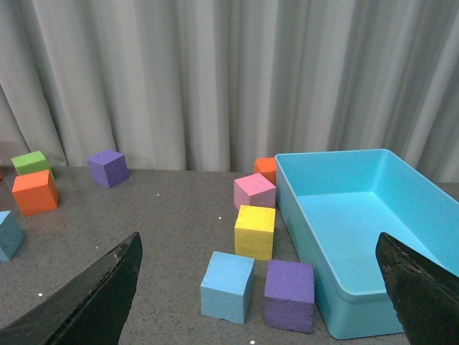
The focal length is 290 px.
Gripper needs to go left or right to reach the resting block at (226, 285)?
The answer is left.
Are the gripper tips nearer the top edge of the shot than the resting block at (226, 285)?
Yes.
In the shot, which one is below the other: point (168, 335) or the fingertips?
In the shot, point (168, 335) is below the fingertips.
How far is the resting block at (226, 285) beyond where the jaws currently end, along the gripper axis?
About 161 millimetres.
